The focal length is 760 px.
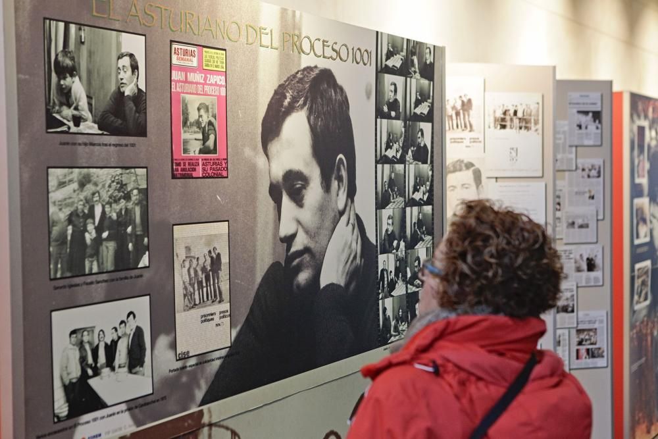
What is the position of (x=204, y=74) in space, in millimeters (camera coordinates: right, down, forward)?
(-453, -528, 2766)

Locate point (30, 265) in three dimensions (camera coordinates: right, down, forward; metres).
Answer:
(-0.86, 0.13, 2.19)

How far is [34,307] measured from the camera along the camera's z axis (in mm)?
2209

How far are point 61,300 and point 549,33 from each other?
600 cm

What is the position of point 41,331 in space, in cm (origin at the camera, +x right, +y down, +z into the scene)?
(-85, 33, 223)

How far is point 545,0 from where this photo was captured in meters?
7.02

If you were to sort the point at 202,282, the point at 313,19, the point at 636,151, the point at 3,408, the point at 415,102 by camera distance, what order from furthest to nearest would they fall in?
the point at 636,151, the point at 415,102, the point at 313,19, the point at 202,282, the point at 3,408

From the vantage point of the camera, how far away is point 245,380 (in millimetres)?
2975

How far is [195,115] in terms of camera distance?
8.94ft

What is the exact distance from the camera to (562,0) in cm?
741

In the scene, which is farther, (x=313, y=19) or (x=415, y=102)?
(x=415, y=102)

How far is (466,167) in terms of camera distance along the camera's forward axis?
4.80 m

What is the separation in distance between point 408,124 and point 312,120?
80 cm

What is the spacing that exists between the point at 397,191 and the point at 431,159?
386mm

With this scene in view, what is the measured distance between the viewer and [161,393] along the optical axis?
8.57 ft

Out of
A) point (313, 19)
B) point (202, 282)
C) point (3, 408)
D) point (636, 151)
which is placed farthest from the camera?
point (636, 151)

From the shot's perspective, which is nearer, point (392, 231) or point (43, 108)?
point (43, 108)

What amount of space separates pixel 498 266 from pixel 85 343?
131cm

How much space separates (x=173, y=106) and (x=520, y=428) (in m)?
1.60

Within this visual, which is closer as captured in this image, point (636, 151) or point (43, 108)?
point (43, 108)

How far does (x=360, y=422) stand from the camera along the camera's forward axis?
5.57 ft

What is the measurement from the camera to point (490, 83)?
495cm

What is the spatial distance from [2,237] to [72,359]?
0.43 m
